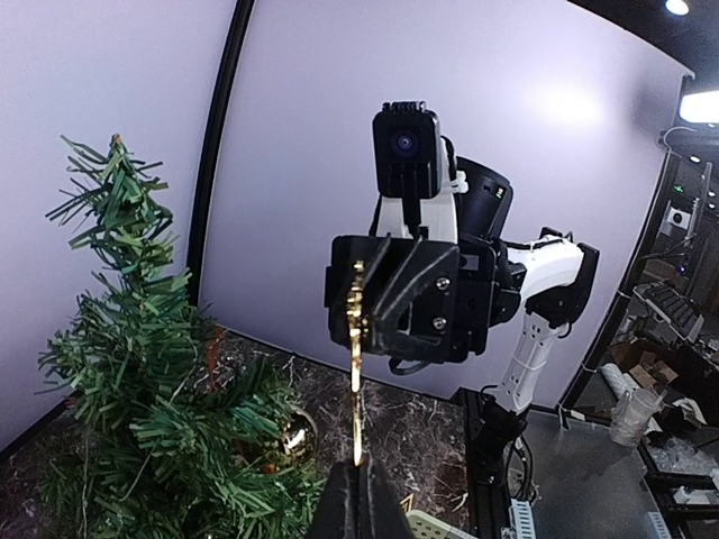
- what depth is the spot at pixel [242, 501] at
(Unit: centimeters) Digits only.
= 14.1
- Which is farther out, the spot at pixel [660, 128] or the spot at pixel [461, 237]?
= spot at pixel [660, 128]
- Estimate depth: the spot at pixel [520, 58]. (Unit: centimeters) Digits only.
= 64.8
- How much distance lies between the spot at pixel [364, 368] and the spot at pixel [242, 501], point to point, in centimeters? Digits only.
= 80.2
